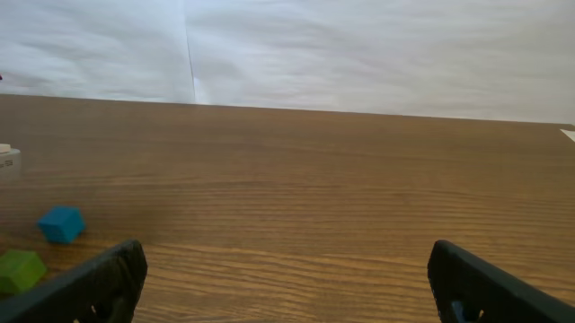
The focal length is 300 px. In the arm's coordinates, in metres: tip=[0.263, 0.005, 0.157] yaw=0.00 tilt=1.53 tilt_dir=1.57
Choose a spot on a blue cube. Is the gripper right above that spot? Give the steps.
Blue cube: pixel (60, 224)
Going straight down, the gripper lands: below the image
Offset right in the image: about -0.233 m
Offset up in the image: about 0.154 m
Image right, in the arm's axes = (cos(yaw), sin(yaw)) = (cos(0.00), sin(0.00)) = (1.000, 0.000)
Image up, in the arm's axes = (-sin(yaw), cos(yaw)) = (0.000, 1.000)
Move = offset right * image right + offset up * image up = -0.233 * (1.000, 0.000) + 0.154 * (0.000, 1.000) = (-0.233, 0.154) m
New position = tip + move = (0.263, 0.005) + (-0.233, 0.154) = (0.030, 0.159) m
Distance to move = sqrt((-0.233)^2 + 0.154^2) = 0.279 m
Lined up (within 0.02 m)? 0.279 >= 0.02, so no
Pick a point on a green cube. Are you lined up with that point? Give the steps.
Green cube: pixel (22, 268)
Going straight down, the gripper lands: below the image
Offset right in the image: about -0.228 m
Offset up in the image: about 0.099 m
Image right, in the arm's axes = (cos(yaw), sin(yaw)) = (cos(0.00), sin(0.00)) = (1.000, 0.000)
Image up, in the arm's axes = (-sin(yaw), cos(yaw)) = (0.000, 1.000)
Move = offset right * image right + offset up * image up = -0.228 * (1.000, 0.000) + 0.099 * (0.000, 1.000) = (-0.228, 0.099) m
New position = tip + move = (0.263, 0.005) + (-0.228, 0.099) = (0.035, 0.104) m
Distance to move = sqrt((-0.228)^2 + 0.099^2) = 0.249 m
Lined up (within 0.02 m)? 0.249 >= 0.02, so no
